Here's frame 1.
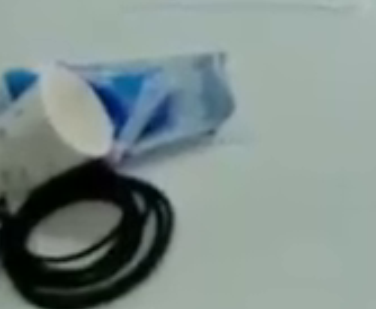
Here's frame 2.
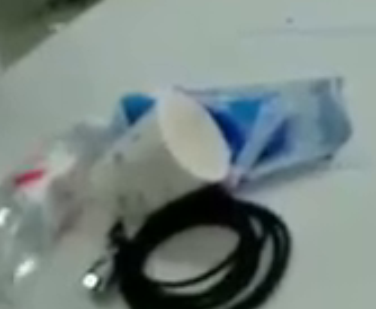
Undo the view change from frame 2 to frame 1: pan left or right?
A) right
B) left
B) left
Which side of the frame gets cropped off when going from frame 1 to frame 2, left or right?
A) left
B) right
B) right
